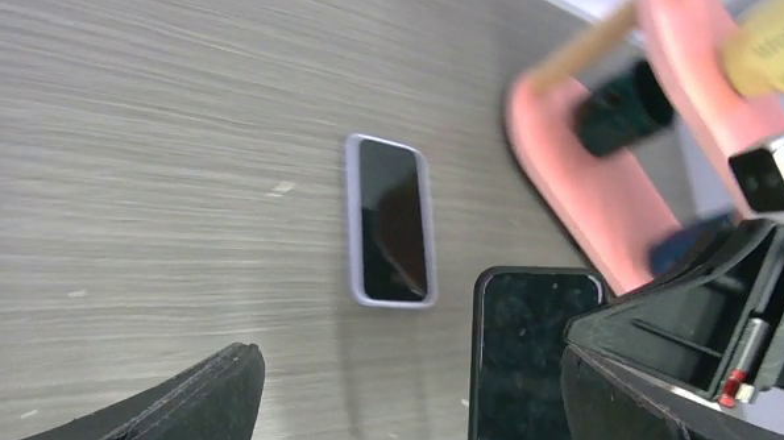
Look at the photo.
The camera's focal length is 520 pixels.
<question>Does the end effector need a leftward or rightward shift to align with the phone at (388, 187)?</question>
<answer>left</answer>
<question>Distance from the jaw tips to the phone at (388, 187) along the approach axis?</question>
<answer>28.4 centimeters</answer>
